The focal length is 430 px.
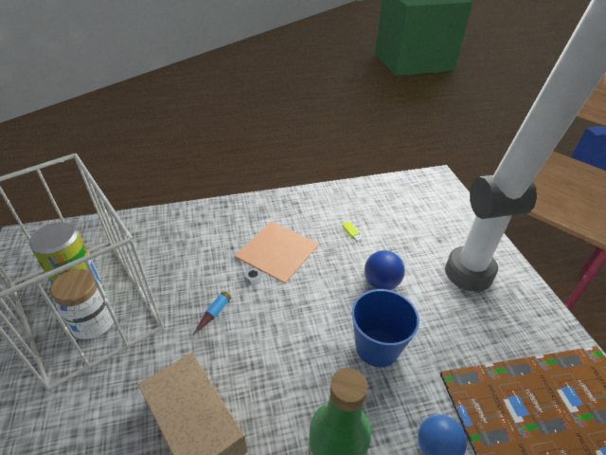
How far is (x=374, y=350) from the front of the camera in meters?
0.577

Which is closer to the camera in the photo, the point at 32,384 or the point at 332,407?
the point at 332,407

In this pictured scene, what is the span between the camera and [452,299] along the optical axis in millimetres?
712

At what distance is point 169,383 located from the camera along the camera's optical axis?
542mm

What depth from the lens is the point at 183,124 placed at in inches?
105.64

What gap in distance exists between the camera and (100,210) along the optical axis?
687mm

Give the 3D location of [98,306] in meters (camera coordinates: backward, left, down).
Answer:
(-0.617, 0.292, 0.113)

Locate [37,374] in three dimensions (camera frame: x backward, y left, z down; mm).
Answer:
(-557, 343, 190)

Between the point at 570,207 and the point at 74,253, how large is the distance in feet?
4.842

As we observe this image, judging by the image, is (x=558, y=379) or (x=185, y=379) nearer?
(x=185, y=379)

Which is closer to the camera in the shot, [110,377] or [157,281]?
[110,377]

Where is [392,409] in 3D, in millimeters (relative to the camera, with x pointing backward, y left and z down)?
(-575, -119, 243)

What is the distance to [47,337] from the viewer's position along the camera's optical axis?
0.645 meters

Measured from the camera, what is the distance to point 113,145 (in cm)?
249.8

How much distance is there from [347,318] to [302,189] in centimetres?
33.7

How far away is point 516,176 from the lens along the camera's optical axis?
1.871 ft

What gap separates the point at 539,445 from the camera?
0.536 metres

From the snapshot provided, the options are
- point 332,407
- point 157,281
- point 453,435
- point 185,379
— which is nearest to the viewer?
point 332,407

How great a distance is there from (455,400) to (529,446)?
97 mm

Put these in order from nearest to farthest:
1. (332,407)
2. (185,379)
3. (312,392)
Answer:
(332,407), (185,379), (312,392)

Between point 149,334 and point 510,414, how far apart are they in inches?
20.31

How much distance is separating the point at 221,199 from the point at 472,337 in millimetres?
536

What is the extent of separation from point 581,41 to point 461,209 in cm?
47.1
